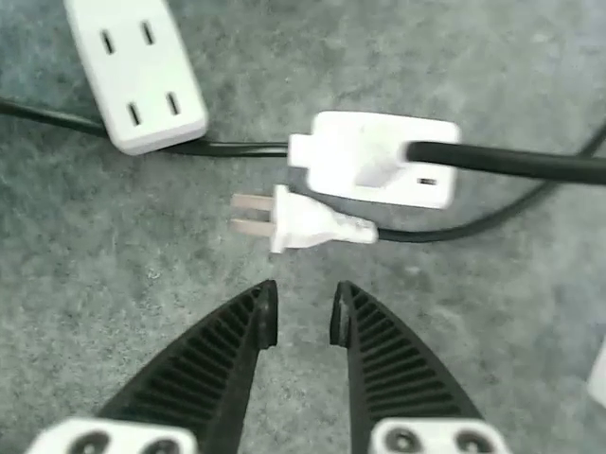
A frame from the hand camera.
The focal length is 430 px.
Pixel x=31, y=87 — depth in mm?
146
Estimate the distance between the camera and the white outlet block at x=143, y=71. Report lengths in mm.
129
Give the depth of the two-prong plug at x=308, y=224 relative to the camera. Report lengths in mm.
147
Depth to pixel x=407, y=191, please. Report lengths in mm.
145
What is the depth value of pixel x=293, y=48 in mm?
153
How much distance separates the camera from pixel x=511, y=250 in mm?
174
